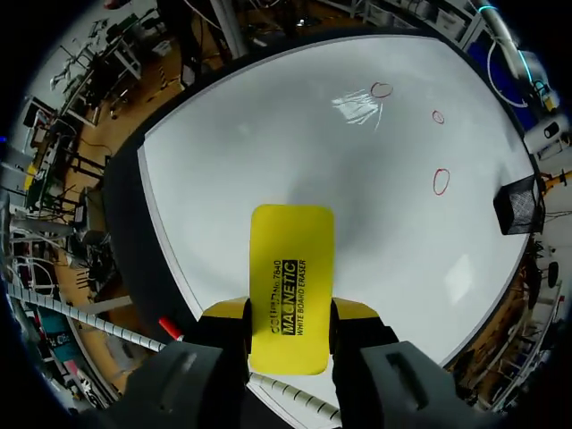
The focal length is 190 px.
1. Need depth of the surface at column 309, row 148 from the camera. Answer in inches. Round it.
Around 8 inches
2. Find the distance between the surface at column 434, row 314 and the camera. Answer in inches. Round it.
Around 7 inches
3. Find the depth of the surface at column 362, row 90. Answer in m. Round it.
Around 0.21 metres
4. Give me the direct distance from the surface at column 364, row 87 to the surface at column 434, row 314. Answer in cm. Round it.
Around 33 centimetres
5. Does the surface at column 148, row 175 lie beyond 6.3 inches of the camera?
Yes
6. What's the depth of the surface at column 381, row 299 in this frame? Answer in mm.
Around 180 millimetres
